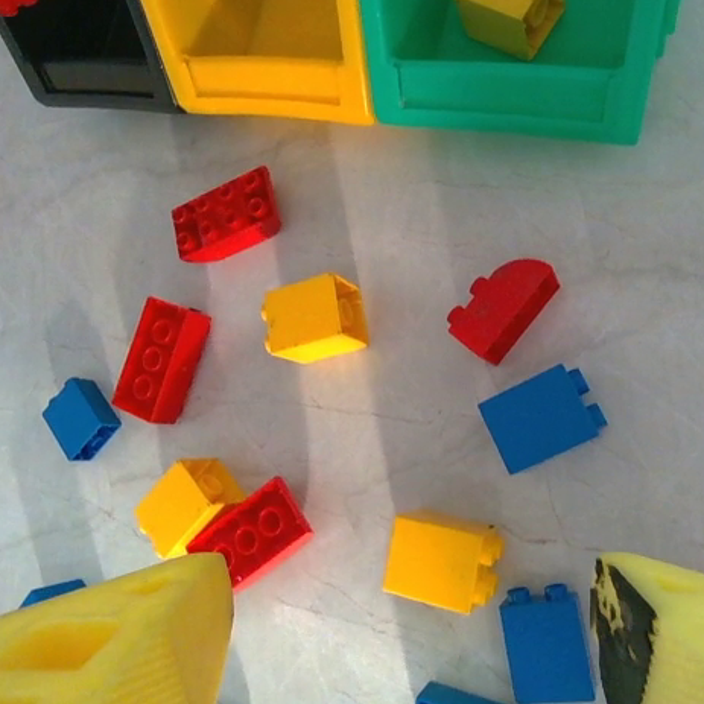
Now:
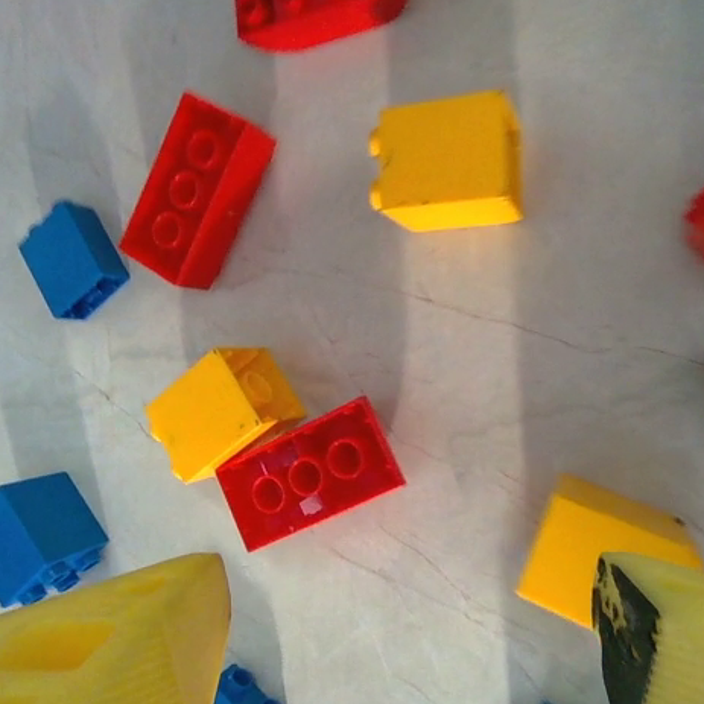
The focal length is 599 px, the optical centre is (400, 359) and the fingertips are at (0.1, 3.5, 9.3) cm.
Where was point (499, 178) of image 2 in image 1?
[337, 324]
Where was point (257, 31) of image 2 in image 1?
[191, 253]
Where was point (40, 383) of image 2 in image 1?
[59, 514]
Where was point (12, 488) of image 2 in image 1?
[42, 591]
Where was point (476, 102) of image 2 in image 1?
[317, 280]
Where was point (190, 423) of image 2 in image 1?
[164, 515]
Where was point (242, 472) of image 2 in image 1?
[203, 545]
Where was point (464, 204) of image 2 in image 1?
[321, 342]
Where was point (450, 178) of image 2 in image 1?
[308, 328]
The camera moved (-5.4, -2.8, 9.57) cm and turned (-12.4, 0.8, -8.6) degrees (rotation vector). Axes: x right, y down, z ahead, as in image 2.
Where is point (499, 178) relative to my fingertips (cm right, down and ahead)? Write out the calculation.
In image 1: (337, 324)
Lens distortion: small
Without the rotation = (337, 324) rotated by (12.4, -0.8, 8.6) degrees = (342, 180)
Parallax in x = 342 - 499 = -157 px
Pixels from centre = 342 - 400 = -58 px
Depth = (focal length * move right - pixels from centre * move ahead) / parallax = (599 * (-5.4) - (-58) * 9.57) / (-157) = (-3234.6 - (-555.06)) / (-157) = -2679.54 / (-157) = 17.1 cm
Right of the camera = (x - centre x) * depth / focal length = (499 - 400) * 17.1 / 599 = 2.8 cm
Down from the camera = (y - centre y) * depth / focal length = (178 - 359) * 17.1 / 599 = -5.2 cm
From the fingertips = (right, down, depth) - fingertips = (2.8, -5.2, 17.1) - (0.1, 3.5, 9.3) = (2.7, -8.7, 7.8) cm
Would closing now pinch that exact spot? no
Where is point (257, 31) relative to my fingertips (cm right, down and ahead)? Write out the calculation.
In image 1: (191, 253)
Lens distortion: small
Without the rotation = (191, 253) rotated by (12.4, -0.8, 8.6) degrees = (196, 77)
Parallax in x = 196 - 257 = -61 px
Pixels from centre = 196 - 400 = -204 px
Depth = (focal length * move right - pixels from centre * move ahead) / parallax = (599 * (-5.4) - (-204) * 9.57) / (-61) = (-3234.6 - (-1952.28)) / (-61) = -1282.32 / (-61) = 21.0 cm
Right of the camera = (x - centre x) * depth / focal length = (257 - 400) * 21.0 / 599 = -5.0 cm
Down from the camera = (y - centre y) * depth / focal length = (31 - 359) * 21.0 / 599 = -11.5 cm
From the fingertips = (right, down, depth) - fingertips = (-5.0, -11.5, 21.0) - (0.1, 3.5, 9.3) = (-5.1, -15.0, 11.7) cm
Would closing now pinch that exact spot? no
